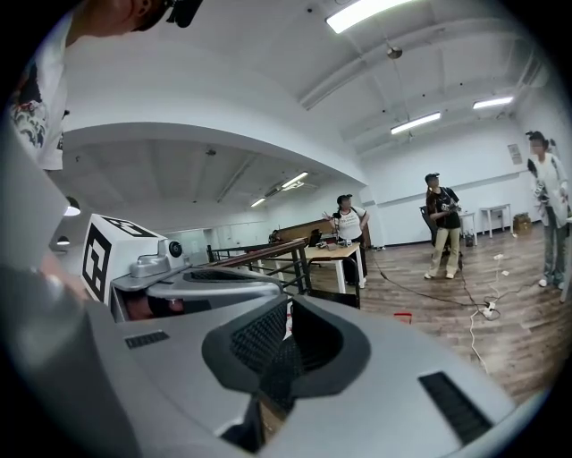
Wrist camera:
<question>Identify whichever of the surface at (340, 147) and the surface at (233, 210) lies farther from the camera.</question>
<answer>surface at (233, 210)</answer>
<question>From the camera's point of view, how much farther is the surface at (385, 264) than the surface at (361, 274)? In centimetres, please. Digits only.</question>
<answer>68</answer>
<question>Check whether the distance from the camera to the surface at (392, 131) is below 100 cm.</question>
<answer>No.</answer>
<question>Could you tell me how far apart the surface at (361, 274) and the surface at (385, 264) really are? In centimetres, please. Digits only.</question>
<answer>124</answer>
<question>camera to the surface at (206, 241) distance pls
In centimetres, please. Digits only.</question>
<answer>640</answer>
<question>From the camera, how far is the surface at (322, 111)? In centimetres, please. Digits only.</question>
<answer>230</answer>
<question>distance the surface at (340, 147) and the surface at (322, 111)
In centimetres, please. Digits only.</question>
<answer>93</answer>
